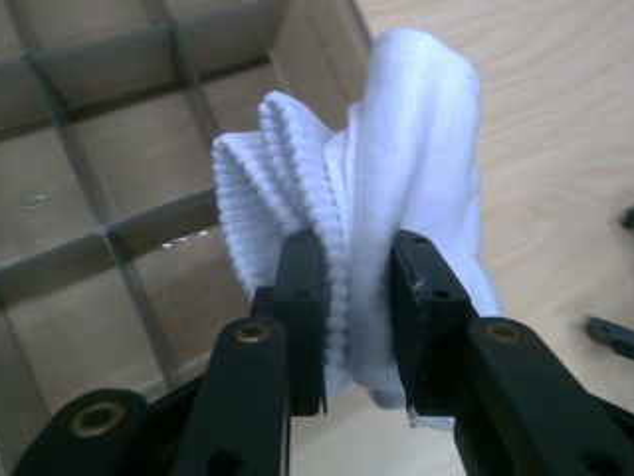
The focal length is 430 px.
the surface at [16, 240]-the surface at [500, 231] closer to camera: the surface at [16, 240]
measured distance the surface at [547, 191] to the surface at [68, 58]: 288 millimeters
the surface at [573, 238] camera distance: 293 millimeters
